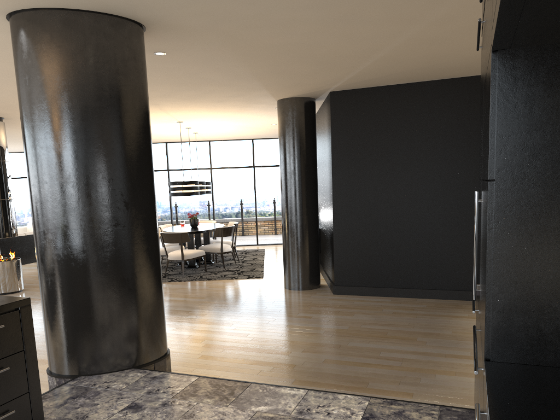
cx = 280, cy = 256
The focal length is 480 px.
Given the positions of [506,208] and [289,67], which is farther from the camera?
[289,67]

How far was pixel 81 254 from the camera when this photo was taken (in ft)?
11.1

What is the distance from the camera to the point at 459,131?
19.2ft

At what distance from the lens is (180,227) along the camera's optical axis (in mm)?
9756

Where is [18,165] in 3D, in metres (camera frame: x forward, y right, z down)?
(13.52, -7.33, -2.53)

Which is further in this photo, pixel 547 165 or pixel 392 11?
pixel 392 11

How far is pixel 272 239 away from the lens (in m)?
12.7

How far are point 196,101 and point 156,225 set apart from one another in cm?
353

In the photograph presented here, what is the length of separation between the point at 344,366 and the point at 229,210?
8.92m

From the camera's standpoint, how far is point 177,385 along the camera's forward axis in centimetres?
328

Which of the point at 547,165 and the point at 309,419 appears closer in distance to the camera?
the point at 547,165

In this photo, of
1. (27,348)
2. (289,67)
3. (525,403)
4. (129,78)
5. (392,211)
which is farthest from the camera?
(392,211)

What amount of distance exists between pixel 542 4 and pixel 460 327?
4528mm

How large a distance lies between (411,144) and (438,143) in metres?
0.32

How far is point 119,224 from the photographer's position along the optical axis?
347cm

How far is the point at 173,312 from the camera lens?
610cm

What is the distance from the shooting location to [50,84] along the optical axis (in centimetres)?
322

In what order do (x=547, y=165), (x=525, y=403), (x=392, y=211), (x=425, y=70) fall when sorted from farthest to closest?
(x=392, y=211)
(x=425, y=70)
(x=547, y=165)
(x=525, y=403)

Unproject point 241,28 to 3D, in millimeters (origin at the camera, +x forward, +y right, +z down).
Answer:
(3704, -292, -1746)

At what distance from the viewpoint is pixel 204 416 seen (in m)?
2.80

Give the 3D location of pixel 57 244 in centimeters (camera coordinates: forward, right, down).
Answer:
(337, -155, -8)

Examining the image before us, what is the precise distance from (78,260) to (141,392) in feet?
3.38

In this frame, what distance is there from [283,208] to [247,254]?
4105 mm
